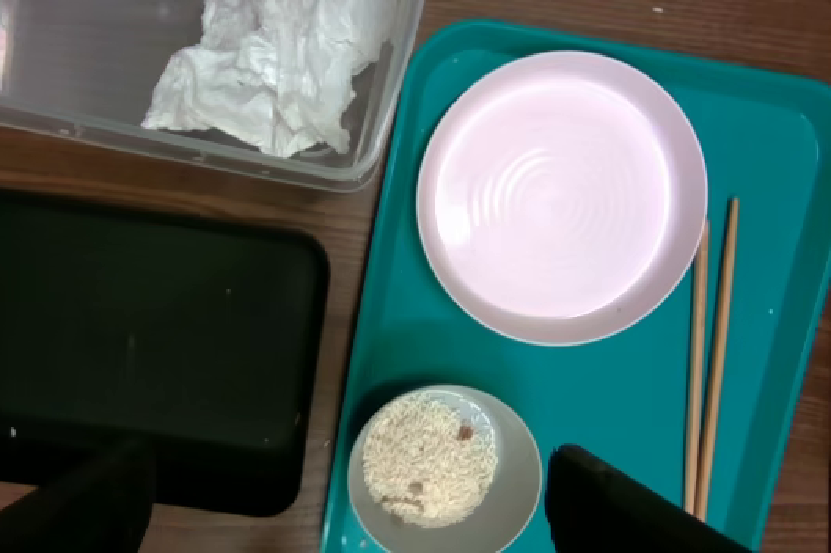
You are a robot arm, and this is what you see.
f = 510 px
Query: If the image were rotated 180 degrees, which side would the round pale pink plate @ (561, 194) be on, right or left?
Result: left
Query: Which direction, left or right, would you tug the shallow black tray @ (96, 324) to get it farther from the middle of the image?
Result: left
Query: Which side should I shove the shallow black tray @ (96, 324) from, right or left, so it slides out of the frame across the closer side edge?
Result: right
